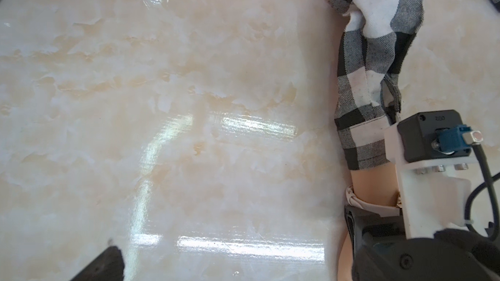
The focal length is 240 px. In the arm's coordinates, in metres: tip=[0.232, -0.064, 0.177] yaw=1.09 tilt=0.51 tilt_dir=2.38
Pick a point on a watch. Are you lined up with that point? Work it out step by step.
Watch: at (368, 204)
Spot straight below the gripper: (218, 174)
Error right in the picture ~ 0.139 m
Error up in the picture ~ -0.022 m
Picture right, in the arm's axes = (cos(yaw), sin(yaw)) = (cos(1.09), sin(1.09)) = (0.462, 0.887)
Picture up, in the arm's axes = (-sin(yaw), cos(yaw)) = (-0.887, 0.462)
Move = error right * picture right + error up * picture up = 0.139 * (0.462, 0.887) + (-0.022) * (-0.887, 0.462) = (0.084, 0.113) m
New position = tip + move = (0.232, -0.064) + (0.084, 0.113) = (0.316, 0.049) m
Length of the move = sqrt(0.084**2 + 0.113**2) = 0.141 m
Lined up (within 0.02 m)? 0.141 >= 0.02, so no
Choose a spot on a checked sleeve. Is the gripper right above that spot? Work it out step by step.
Checked sleeve: at (375, 76)
Spot straight below the gripper: (218, 174)
Error right in the picture ~ 0.142 m
Error up in the picture ~ 0.092 m
Picture right, in the arm's axes = (cos(yaw), sin(yaw)) = (cos(1.09), sin(1.09)) = (0.462, 0.887)
Picture up, in the arm's axes = (-sin(yaw), cos(yaw)) = (-0.887, 0.462)
Move = error right * picture right + error up * picture up = 0.142 * (0.462, 0.887) + 0.092 * (-0.887, 0.462) = (-0.016, 0.168) m
New position = tip + move = (0.232, -0.064) + (-0.016, 0.168) = (0.216, 0.104) m
Length of the move = sqrt((-0.016)**2 + 0.168**2) = 0.169 m
Lined up (within 0.02 m)? 0.169 >= 0.02, so no
